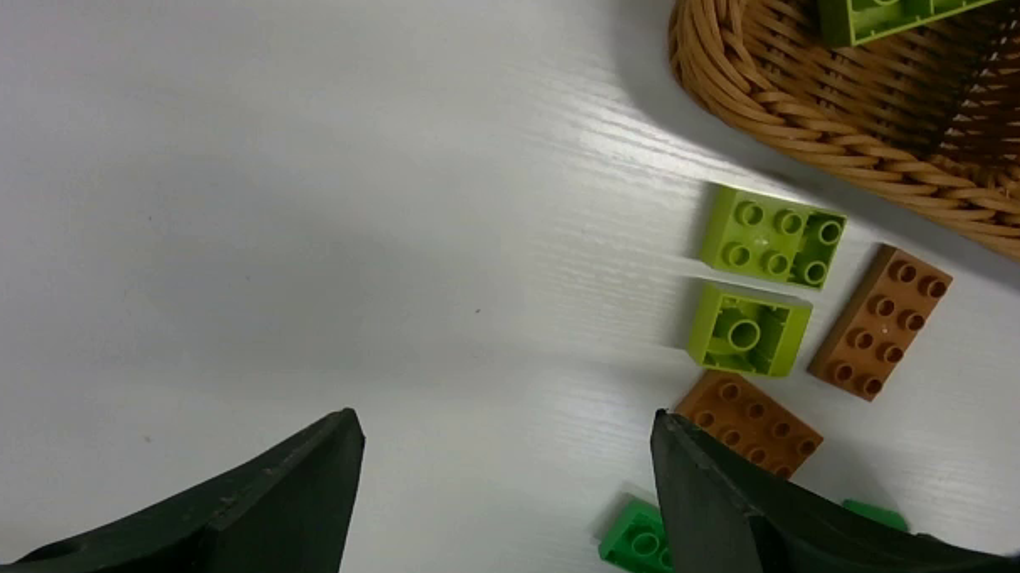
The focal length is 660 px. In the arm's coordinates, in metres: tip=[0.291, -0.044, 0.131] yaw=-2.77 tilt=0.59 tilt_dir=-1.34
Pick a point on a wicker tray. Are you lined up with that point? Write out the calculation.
Wicker tray: at (940, 116)
Going straight down, the gripper lands at: (486, 302)
Gap right in the image ≈ 0.177 m
Gap up in the image ≈ 0.072 m
Image right, in the arm's axes = (cos(yaw), sin(yaw)) = (cos(-2.77), sin(-2.77)) = (-0.932, -0.363)
Image up, in the arm's axes = (-sin(yaw), cos(yaw)) = (0.363, -0.932)
Move = gap right * image right + gap up * image up = 0.177 * (-0.932, -0.363) + 0.072 * (0.363, -0.932) = (-0.139, -0.131) m
Goal = tip + move = (0.291, -0.044) + (-0.139, -0.131) = (0.152, -0.175) m
Length of the move = sqrt((-0.139)^2 + (-0.131)^2) = 0.191 m
Lined up (within 0.02 m)? 0.191 >= 0.02, so no
